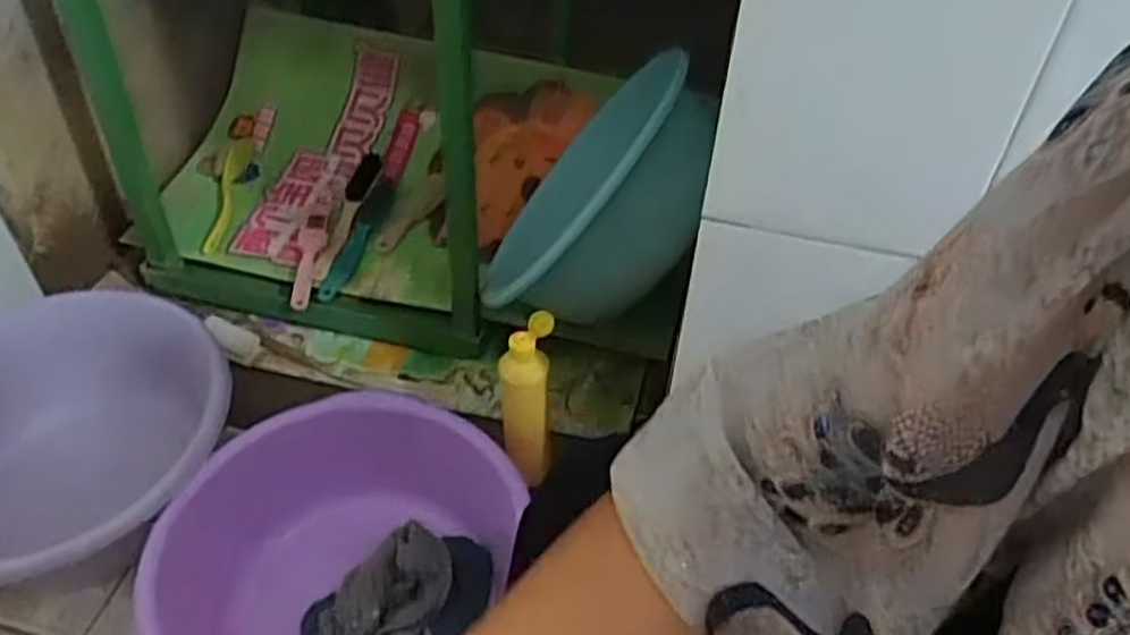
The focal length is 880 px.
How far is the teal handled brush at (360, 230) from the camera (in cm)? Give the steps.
Edges: (390, 179), (321, 302)
Physical size parallel to the image plane: about 20.3 cm
Apparent size = sqrt((390 - 321)^2 + (302 - 179)^2) = 141 px
Depth = focal length * physical size / apparent size = 880 * 20.3 / 141 = 126.7 cm
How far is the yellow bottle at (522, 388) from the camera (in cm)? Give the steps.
Edges: (538, 310), (532, 487)
Physical size parallel to the image plane: about 19.5 cm
Apparent size = sqrt((538 - 532)^2 + (487 - 310)^2) = 177 px
Depth = focal length * physical size / apparent size = 880 * 19.5 / 177 = 96.9 cm
